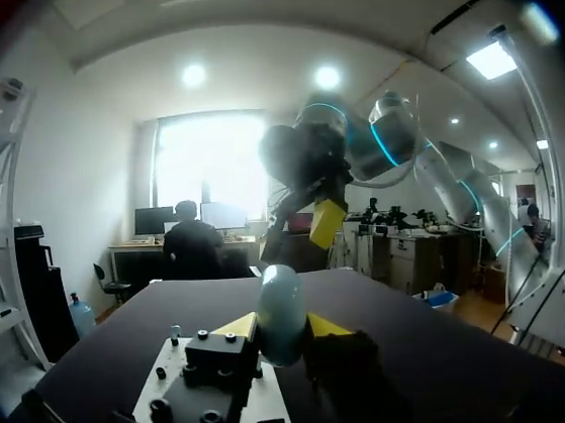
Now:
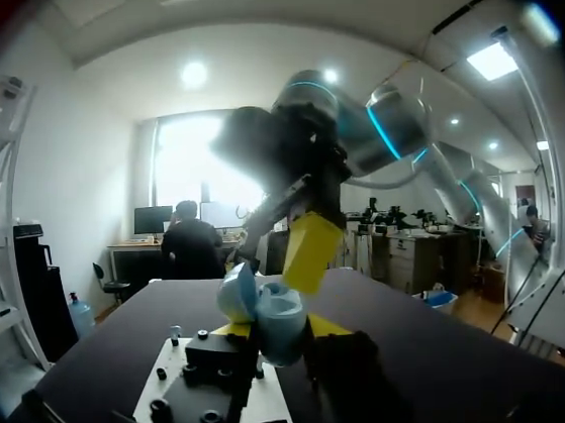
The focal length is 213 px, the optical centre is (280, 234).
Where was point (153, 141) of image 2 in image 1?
[153, 143]
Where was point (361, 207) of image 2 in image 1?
[362, 207]
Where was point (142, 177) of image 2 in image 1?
[142, 178]
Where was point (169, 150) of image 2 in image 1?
[169, 152]
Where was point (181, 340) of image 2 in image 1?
[181, 340]
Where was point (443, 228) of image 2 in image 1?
[443, 228]
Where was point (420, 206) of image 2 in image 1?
[421, 206]
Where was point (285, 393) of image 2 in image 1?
[283, 392]
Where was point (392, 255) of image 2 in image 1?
[393, 256]
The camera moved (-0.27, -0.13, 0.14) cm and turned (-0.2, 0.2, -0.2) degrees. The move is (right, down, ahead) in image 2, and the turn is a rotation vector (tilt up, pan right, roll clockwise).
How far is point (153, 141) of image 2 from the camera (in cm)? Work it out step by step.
In image 1: (153, 143)
Lens distortion: too large to triangulate
Estimated depth ≈ 236.6 cm
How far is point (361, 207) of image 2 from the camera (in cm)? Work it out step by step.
In image 1: (362, 207)
Lens distortion: small
Corrected for the turn = (362, 207) rotated by (0.2, -0.2, 0.2) degrees = (361, 207)
Parallax in x = 361 - 361 = 0 px, too small to triangulate
Estimated depth ≈ 299.6 cm
